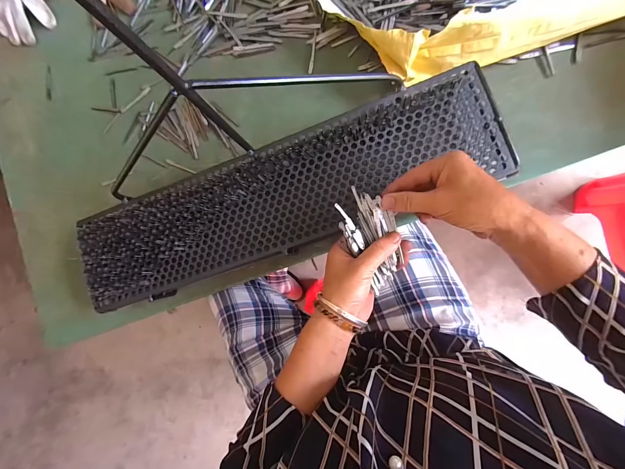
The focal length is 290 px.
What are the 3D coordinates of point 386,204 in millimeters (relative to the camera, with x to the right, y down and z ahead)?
(80, -32, 311)

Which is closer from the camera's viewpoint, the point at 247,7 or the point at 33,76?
the point at 247,7

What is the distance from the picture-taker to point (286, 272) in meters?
0.93

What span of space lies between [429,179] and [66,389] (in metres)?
1.74

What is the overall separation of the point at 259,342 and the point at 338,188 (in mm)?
306

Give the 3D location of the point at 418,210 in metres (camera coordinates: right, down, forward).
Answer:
(0.108, -0.025, 0.291)

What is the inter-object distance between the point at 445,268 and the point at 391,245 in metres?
0.21

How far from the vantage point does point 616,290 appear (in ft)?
0.78

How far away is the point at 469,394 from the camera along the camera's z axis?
0.784 ft

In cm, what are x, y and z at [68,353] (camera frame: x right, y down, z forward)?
(-101.0, 49.1, 118.6)

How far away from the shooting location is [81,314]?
1.628ft

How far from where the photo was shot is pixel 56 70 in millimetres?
537

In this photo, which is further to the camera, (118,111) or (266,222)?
(118,111)

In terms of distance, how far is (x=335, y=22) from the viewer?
1.482ft

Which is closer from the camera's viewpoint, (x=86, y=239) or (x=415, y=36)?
(x=415, y=36)

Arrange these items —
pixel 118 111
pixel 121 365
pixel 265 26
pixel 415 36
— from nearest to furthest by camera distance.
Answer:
pixel 415 36, pixel 265 26, pixel 118 111, pixel 121 365

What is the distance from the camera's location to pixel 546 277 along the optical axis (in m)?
0.27

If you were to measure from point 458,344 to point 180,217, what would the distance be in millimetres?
418

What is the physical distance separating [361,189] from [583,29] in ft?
1.15

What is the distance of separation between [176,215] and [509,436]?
1.378 ft

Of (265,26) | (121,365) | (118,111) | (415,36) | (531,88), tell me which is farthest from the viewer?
(121,365)

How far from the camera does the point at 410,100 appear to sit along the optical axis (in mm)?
358

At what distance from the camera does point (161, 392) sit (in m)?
1.17
